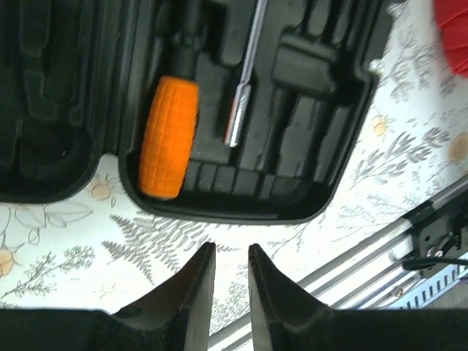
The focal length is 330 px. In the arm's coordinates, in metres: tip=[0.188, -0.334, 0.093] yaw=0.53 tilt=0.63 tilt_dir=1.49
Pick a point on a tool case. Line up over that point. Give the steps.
Tool case: pixel (63, 74)
Spot straight below the gripper: (193, 205)
Offset right in the image ≈ -0.060 m
Offset up in the image ≈ 0.074 m
Image right, in the arm's axes = (cos(yaw), sin(yaw)) = (cos(0.53), sin(0.53)) = (0.863, 0.506)
Image up, in the arm's axes = (-sin(yaw), cos(yaw)) = (-0.506, 0.863)
Move = offset right · image right + offset up · image up = -0.060 · (0.863, 0.506) + 0.074 · (-0.506, 0.863) = (-0.089, 0.034) m
Target = tip + move = (0.188, -0.334) + (-0.089, 0.034) = (0.099, -0.300) m
Length of the move = √((-0.089)² + 0.034²) = 0.095 m
Already lined up (within 0.02 m)? 0.095 ≥ 0.02, so no
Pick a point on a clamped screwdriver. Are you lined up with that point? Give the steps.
Clamped screwdriver: pixel (169, 135)
Spot straight below the gripper: (193, 205)
Offset right in the image ≈ -0.014 m
Offset up in the image ≈ 0.045 m
Image right, in the arm's axes = (cos(yaw), sin(yaw)) = (cos(0.53), sin(0.53)) = (0.863, 0.506)
Image up, in the arm's axes = (-sin(yaw), cos(yaw)) = (-0.506, 0.863)
Move = offset right · image right + offset up · image up = -0.014 · (0.863, 0.506) + 0.045 · (-0.506, 0.863) = (-0.035, 0.032) m
Target = tip + move = (0.188, -0.334) + (-0.035, 0.032) = (0.153, -0.302) m
Length of the move = √((-0.035)² + 0.032²) = 0.047 m
Lined up (within 0.02 m)? 0.047 ≥ 0.02, so no
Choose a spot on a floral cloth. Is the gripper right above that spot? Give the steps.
Floral cloth: pixel (88, 250)
Spot straight below the gripper: (193, 205)
Offset right in the image ≈ -0.064 m
Offset up in the image ≈ -0.031 m
Image right, in the arm's axes = (cos(yaw), sin(yaw)) = (cos(0.53), sin(0.53)) = (0.863, 0.506)
Image up, in the arm's axes = (-sin(yaw), cos(yaw)) = (-0.506, 0.863)
Move = offset right · image right + offset up · image up = -0.064 · (0.863, 0.506) + (-0.031) · (-0.506, 0.863) = (-0.040, -0.059) m
Target = tip + move = (0.188, -0.334) + (-0.040, -0.059) = (0.148, -0.393) m
Length of the move = √((-0.040)² + (-0.059)²) = 0.071 m
Lined up (within 0.02 m)? 0.071 ≥ 0.02, so no
